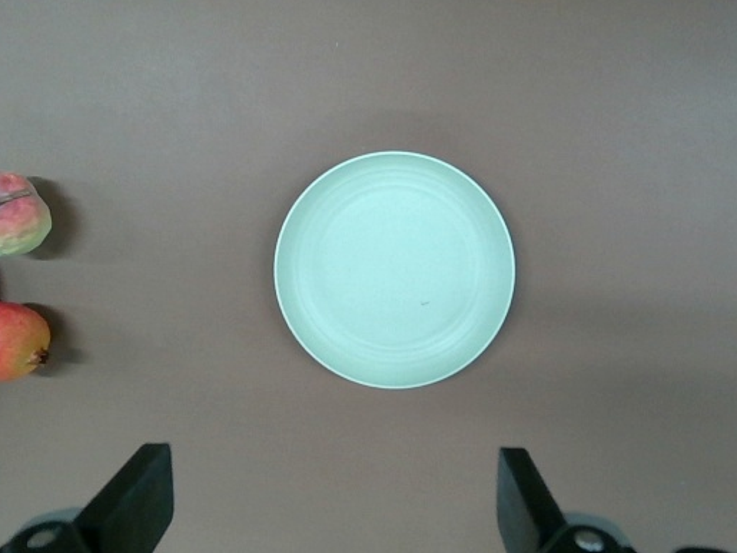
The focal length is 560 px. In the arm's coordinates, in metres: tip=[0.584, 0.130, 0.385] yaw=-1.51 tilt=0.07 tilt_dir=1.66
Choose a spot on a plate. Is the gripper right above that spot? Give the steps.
Plate: pixel (394, 268)
Going straight down, the gripper lands at: (389, 271)
Error right in the picture ~ 0.005 m
Error up in the picture ~ 0.004 m
Picture right, in the arm's axes = (cos(yaw), sin(yaw)) = (cos(-1.51), sin(-1.51)) = (0.061, -0.998)
Picture up, in the arm's axes = (-sin(yaw), cos(yaw)) = (0.998, 0.061)
Move = error right * picture right + error up * picture up = 0.005 * (0.061, -0.998) + 0.004 * (0.998, 0.061) = (0.004, -0.005) m
New position = tip + move = (0.584, 0.130) + (0.004, -0.005) = (0.588, 0.125) m
Length of the move = sqrt(0.004**2 + (-0.005)**2) = 0.006 m
Lined up (within 0.02 m)? 0.006 < 0.02, so yes
